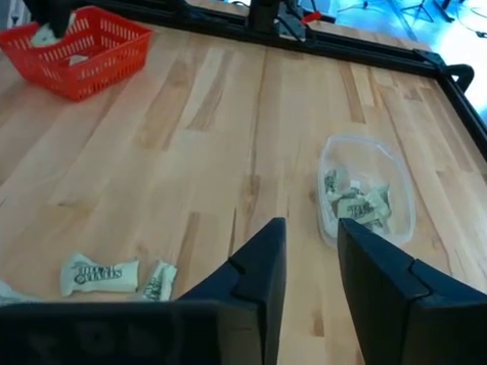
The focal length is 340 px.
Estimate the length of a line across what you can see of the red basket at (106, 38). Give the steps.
Physical size: about 16.8 cm
Edges: (19, 72), (151, 33)
Size in the image = sqrt((151 - 19)^2 + (72 - 33)^2) = 138 px
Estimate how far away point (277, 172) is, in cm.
39.6
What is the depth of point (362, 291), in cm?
8.3
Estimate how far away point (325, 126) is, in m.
0.481
